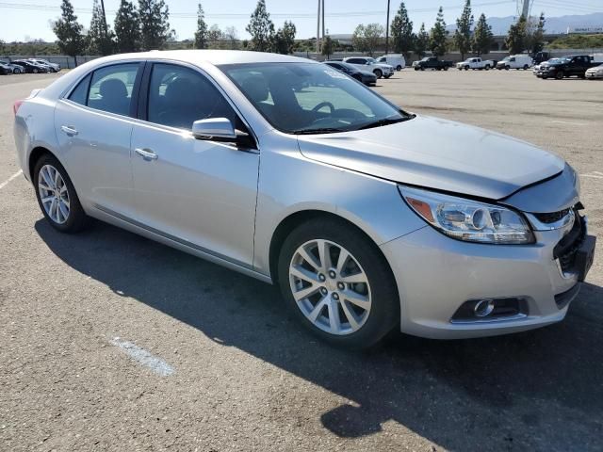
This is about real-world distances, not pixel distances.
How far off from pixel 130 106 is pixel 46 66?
62.7 metres

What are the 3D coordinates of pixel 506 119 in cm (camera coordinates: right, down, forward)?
(522, -272, 1314)

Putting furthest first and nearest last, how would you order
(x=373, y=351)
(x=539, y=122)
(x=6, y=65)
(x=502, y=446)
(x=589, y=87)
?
(x=6, y=65)
(x=589, y=87)
(x=539, y=122)
(x=373, y=351)
(x=502, y=446)

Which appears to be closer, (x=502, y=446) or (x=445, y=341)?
(x=502, y=446)

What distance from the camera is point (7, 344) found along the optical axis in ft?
10.3

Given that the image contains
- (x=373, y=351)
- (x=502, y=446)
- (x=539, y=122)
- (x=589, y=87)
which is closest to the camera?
(x=502, y=446)

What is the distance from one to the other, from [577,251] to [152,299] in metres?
2.73

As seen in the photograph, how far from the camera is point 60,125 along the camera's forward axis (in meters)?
4.48

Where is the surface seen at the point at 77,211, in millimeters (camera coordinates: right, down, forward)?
(-2029, -132, 4680)

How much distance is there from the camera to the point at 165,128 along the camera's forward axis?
365 centimetres

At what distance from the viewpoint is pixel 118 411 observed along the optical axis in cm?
255

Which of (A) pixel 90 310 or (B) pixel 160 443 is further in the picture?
(A) pixel 90 310

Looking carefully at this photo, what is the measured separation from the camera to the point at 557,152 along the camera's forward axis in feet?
28.4

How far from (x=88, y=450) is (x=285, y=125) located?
208 cm

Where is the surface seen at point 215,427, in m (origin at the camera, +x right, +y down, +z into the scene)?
(-0.41, 0.95, 2.44)

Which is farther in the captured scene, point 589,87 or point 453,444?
point 589,87

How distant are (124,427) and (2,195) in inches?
197

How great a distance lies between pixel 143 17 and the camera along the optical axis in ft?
229

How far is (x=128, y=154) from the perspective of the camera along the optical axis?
12.6ft

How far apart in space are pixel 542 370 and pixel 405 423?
3.00 feet

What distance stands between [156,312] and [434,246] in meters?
1.98

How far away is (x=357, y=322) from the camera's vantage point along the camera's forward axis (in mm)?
2893

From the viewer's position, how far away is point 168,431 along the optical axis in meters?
2.41
